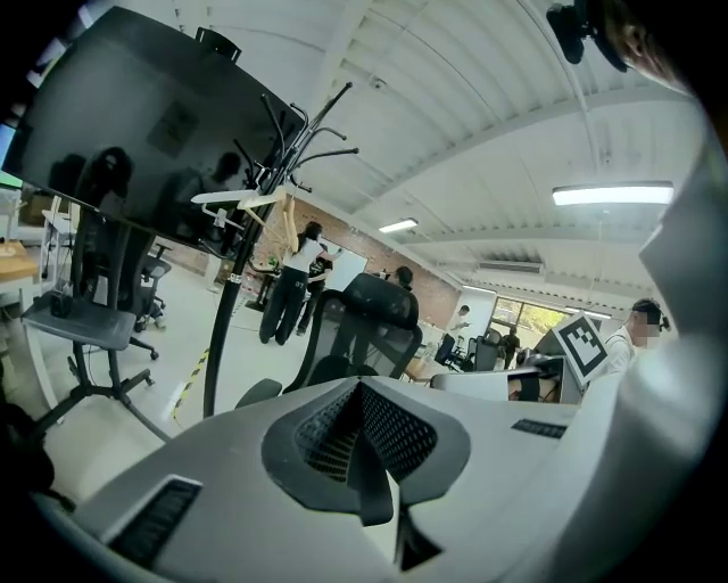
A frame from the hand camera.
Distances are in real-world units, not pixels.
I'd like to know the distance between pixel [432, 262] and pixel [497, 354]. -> They're about 4147 mm apart.
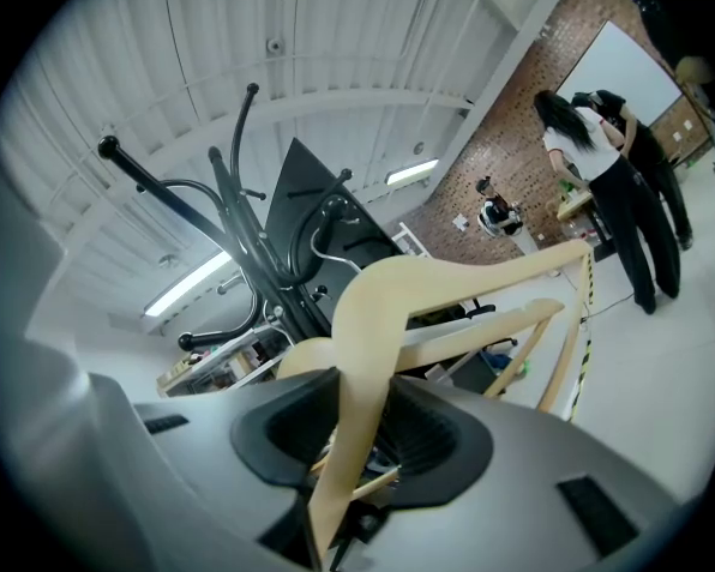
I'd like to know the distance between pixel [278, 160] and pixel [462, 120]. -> They're about 3128 mm apart.
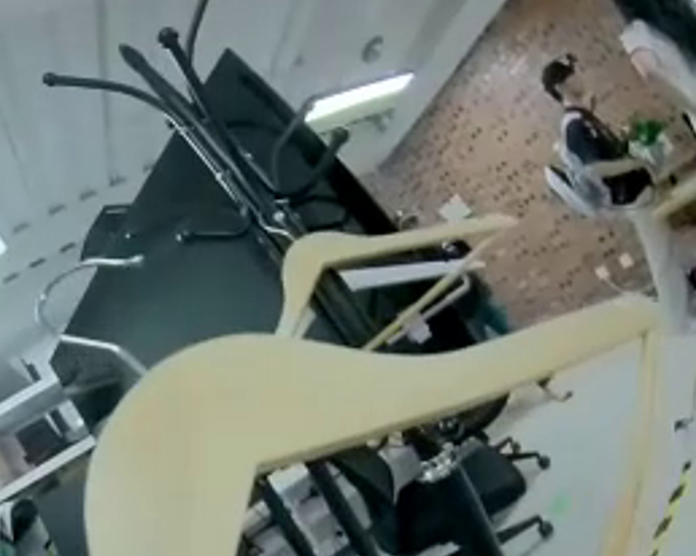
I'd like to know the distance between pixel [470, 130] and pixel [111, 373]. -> They're about 3885 mm apart.
